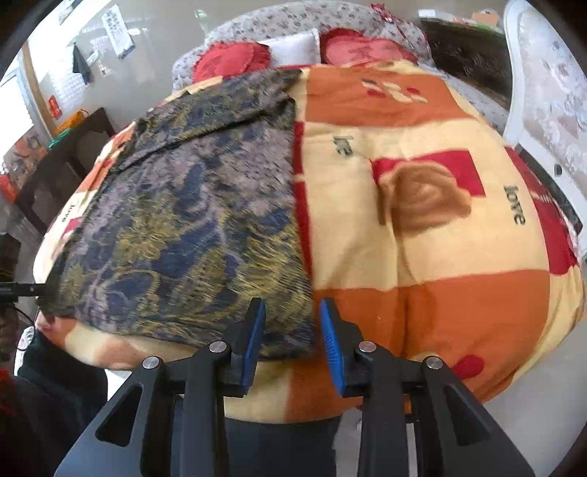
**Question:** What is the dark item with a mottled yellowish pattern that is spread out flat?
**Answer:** It appears to be a garment made of dark patterned fabric.

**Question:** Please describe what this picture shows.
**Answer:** The picture shows a dark patterned garment laid out on a bed with a colorful orange, red and cream cover, with black gripper fingers visible in the foreground.

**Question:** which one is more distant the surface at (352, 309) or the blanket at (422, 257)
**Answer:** the blanket at (422, 257)

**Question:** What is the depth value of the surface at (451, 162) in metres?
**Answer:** 0.216 m

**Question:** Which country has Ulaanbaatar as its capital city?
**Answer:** Ulaanbaatar is the capital city of Mongolia.

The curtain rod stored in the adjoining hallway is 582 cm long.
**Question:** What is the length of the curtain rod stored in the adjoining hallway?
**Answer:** 582 cm

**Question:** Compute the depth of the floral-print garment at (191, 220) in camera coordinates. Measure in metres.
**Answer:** 0.195 m

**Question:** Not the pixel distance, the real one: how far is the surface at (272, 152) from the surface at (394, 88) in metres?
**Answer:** 0.331 m

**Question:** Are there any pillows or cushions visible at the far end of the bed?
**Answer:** Yes, there are pillows or cushions at the far end of the bed.

